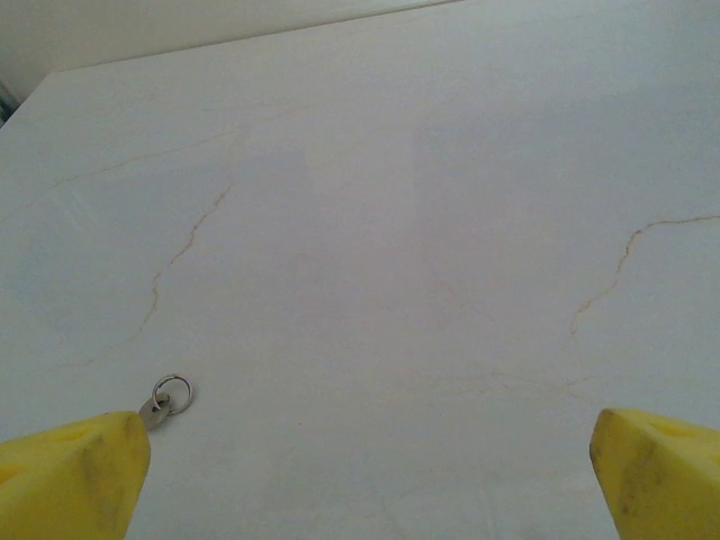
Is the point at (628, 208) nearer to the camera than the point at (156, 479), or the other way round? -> point at (156, 479)
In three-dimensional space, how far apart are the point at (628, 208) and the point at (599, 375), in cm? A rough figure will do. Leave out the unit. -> 9
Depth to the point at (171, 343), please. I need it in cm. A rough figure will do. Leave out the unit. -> 19
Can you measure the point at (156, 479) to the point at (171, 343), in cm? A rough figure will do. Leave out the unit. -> 6
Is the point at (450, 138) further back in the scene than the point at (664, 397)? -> yes
